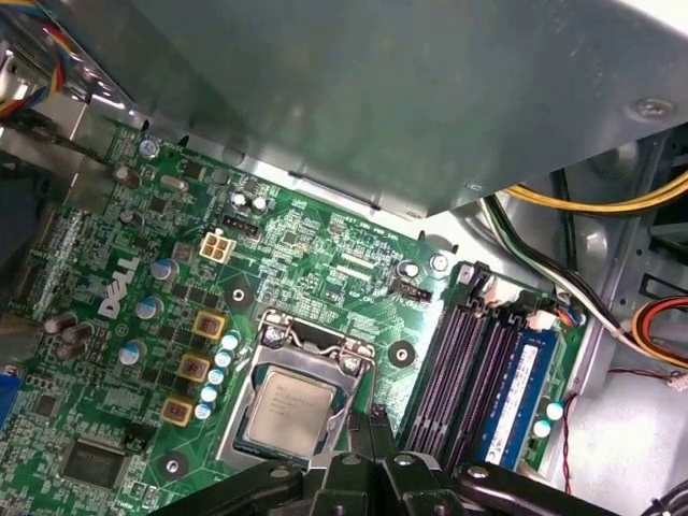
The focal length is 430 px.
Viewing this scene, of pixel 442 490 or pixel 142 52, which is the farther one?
pixel 142 52

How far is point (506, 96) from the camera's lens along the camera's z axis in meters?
0.073

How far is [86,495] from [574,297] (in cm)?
22.4

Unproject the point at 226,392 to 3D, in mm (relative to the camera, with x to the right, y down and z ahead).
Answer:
(-48, 53, 174)

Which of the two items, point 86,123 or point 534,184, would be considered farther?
point 534,184

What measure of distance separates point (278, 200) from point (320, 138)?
0.182 ft

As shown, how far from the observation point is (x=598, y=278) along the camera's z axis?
0.212 meters

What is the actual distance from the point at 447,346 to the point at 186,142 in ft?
0.475

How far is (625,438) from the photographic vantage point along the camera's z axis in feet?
0.703

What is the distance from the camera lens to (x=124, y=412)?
0.172 m

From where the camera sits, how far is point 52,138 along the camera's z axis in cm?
14.4

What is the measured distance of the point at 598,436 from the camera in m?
0.212

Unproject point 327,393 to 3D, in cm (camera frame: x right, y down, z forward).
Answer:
(-0.7, 5.4, 17.7)

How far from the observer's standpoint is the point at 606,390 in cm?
21.4

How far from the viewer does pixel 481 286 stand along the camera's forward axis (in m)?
0.180

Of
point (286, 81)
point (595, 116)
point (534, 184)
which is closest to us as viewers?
point (595, 116)

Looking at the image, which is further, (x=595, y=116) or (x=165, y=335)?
(x=165, y=335)

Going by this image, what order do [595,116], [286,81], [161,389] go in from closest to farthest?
[595,116] → [286,81] → [161,389]

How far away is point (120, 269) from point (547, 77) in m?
0.167

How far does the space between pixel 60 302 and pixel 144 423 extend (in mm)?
59

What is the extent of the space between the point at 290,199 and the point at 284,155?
21mm

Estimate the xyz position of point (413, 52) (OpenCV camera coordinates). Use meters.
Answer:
(0.012, -0.036, 0.071)

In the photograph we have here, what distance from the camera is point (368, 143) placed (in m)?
0.121
